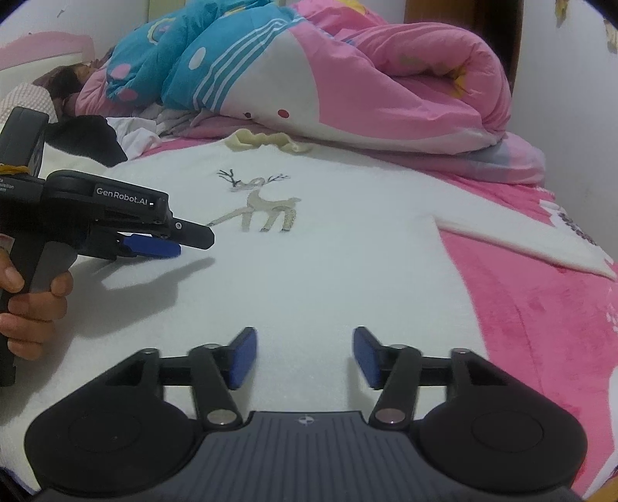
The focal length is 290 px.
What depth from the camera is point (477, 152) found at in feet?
1.67

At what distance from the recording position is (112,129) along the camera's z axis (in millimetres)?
451

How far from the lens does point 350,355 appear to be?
6.91 inches

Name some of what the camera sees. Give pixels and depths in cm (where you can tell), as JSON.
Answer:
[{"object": "quilt", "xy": [347, 77], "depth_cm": 37.4}, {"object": "white sweater", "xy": [328, 270], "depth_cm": 24.2}, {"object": "pink bed cover", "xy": [541, 328], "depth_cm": 20.9}, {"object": "person", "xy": [73, 83]}]

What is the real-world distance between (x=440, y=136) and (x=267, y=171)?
0.999 feet

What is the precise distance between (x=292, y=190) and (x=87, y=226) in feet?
0.87

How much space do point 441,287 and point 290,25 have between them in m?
0.47

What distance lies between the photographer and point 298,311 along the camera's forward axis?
0.665 ft

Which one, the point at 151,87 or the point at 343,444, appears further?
the point at 151,87

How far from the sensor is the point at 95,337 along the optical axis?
0.539 ft

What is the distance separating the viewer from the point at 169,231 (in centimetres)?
18.4

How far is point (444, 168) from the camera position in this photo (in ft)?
1.66

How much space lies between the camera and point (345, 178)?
0.41m

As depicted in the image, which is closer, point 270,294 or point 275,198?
point 270,294

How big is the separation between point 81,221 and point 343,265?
0.21 metres

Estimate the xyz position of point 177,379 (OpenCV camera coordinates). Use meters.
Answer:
(-0.045, 0.039, 0.086)

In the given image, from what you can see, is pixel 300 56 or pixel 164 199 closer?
pixel 164 199

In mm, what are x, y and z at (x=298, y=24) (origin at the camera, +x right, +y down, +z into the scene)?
(-16, -408, 360)
